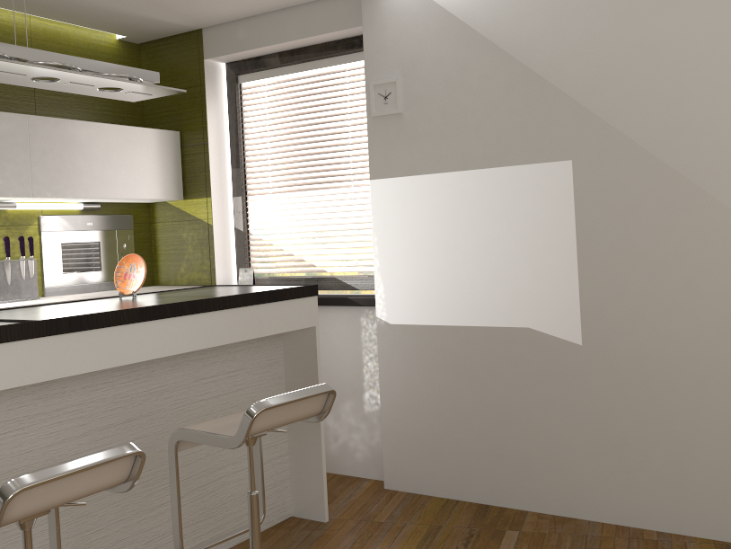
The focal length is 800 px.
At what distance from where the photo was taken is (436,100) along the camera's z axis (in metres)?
3.93

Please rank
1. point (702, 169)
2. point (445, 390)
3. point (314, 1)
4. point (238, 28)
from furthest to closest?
1. point (238, 28)
2. point (314, 1)
3. point (445, 390)
4. point (702, 169)

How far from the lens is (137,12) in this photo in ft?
14.7

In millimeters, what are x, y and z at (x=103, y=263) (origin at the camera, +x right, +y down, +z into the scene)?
(-1613, -67, 4950)

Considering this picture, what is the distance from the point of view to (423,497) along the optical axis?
4092 mm

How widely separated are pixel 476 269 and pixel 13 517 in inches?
98.6

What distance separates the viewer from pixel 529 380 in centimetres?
376

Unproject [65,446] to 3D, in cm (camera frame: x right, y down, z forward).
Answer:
(-107, 61, 287)

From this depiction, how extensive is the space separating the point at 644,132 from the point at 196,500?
2.47 meters

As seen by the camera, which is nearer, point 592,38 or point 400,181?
point 592,38

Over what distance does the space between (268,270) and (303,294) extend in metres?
1.38

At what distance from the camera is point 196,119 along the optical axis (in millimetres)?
4986

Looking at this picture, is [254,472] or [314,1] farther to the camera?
[314,1]

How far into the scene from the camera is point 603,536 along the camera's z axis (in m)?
3.45

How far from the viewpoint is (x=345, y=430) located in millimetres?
4518

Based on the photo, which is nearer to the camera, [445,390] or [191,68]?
[445,390]

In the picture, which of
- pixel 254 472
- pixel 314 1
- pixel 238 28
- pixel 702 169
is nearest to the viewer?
pixel 254 472

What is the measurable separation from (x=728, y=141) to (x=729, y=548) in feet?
5.48

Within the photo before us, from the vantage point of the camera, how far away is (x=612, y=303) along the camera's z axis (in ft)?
11.5

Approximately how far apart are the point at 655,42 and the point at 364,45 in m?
1.49

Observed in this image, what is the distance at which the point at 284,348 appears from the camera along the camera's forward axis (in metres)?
3.88

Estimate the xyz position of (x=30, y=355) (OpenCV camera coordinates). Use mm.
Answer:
(-1052, 253, 2528)

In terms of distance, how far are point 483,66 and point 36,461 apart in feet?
8.39
